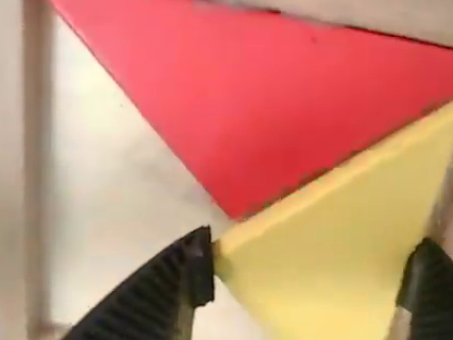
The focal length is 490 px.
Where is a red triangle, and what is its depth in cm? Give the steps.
Pixel: (261, 99)
Edge pixels: (220, 205), (261, 11)
Size in pixels = sqrt((261 - 220)^2 + (205 - 11)^2) = 198 px
Real size: about 4.4 cm
Depth = focal length * real size / size in pixels = 490 * 4.4 / 198 = 10.9 cm
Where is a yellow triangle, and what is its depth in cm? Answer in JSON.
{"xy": [315, 263], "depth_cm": 11.4}
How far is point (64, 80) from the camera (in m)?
0.11
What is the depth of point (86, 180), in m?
0.12
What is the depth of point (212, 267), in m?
0.11
